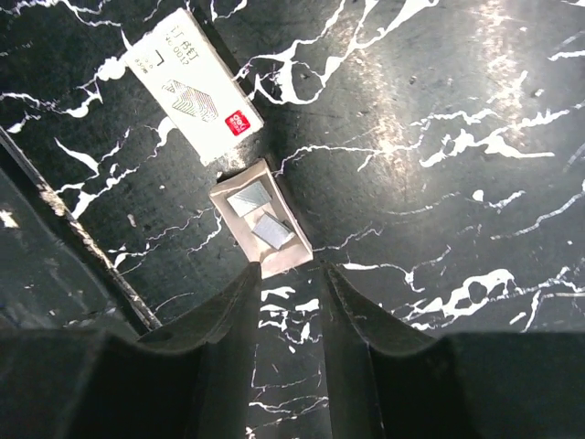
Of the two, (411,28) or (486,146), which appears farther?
(486,146)

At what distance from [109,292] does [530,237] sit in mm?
245

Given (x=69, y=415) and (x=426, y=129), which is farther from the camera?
(x=426, y=129)

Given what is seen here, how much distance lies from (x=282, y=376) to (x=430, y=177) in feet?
0.516

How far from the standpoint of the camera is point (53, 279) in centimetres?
20.9

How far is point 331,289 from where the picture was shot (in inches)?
4.39

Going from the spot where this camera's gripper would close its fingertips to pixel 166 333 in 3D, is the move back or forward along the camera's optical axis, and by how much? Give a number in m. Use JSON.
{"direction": "back", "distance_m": 0.073}

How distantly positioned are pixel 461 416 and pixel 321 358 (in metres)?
0.210

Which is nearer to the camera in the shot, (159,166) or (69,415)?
(69,415)

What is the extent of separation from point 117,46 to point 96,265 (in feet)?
0.398

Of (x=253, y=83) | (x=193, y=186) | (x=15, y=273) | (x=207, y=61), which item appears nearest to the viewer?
(x=207, y=61)

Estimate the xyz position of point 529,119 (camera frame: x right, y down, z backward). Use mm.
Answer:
(112, -49, -168)

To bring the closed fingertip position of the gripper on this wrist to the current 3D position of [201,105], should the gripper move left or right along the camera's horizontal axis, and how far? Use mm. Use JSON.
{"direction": "left", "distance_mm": 36}

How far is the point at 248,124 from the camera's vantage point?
0.492ft

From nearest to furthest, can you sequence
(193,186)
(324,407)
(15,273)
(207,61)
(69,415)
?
(69,415), (207,61), (193,186), (15,273), (324,407)

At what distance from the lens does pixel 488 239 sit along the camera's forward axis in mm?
196

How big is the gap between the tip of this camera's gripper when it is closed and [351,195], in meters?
0.058

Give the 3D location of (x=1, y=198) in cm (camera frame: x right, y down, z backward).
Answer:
(-15.5, -1.3, -18.8)

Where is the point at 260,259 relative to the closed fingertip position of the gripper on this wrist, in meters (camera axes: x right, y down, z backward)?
(-0.015, -0.001, -0.034)

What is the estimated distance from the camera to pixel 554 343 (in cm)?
3.3

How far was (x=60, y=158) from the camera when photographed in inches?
6.85

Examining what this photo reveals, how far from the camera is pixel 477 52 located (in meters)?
0.156

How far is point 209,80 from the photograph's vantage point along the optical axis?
0.143 m

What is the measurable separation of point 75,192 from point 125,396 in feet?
0.570

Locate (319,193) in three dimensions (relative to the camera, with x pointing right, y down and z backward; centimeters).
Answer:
(1.3, -1.5, -18.3)

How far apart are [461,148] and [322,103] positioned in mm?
72

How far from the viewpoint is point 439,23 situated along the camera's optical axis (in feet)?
0.495
